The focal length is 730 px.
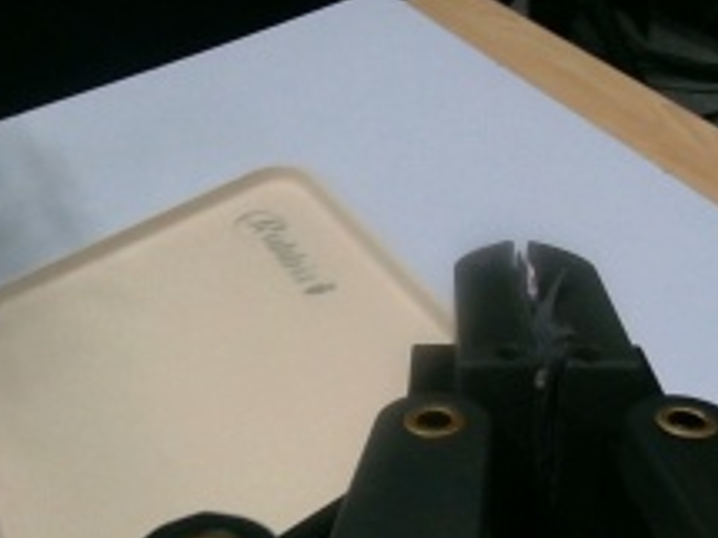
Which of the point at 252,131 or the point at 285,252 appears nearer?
the point at 285,252

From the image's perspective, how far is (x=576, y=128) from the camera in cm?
55.7

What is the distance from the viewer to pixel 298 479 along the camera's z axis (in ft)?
1.239

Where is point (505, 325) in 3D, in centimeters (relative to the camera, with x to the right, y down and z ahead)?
(1.9, 0.7, 9.0)

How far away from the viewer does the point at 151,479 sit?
0.391m

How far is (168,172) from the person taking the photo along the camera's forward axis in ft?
1.906

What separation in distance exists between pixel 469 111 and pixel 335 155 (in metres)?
0.117

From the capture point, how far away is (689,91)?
164.1cm

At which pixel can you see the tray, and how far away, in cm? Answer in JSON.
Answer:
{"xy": [155, 389], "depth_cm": 43.3}

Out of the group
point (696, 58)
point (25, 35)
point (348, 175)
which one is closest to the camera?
point (348, 175)

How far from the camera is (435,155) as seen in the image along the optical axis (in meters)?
0.556

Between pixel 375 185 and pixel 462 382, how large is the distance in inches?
18.21

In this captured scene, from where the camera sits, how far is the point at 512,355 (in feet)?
0.274

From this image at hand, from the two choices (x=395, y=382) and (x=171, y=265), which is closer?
(x=395, y=382)

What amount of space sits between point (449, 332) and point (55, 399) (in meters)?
0.230

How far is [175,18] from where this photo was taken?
1152 millimetres

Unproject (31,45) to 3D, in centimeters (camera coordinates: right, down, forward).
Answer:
(-44.6, -30.8, 105.6)

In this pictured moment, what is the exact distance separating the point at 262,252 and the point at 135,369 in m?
0.112
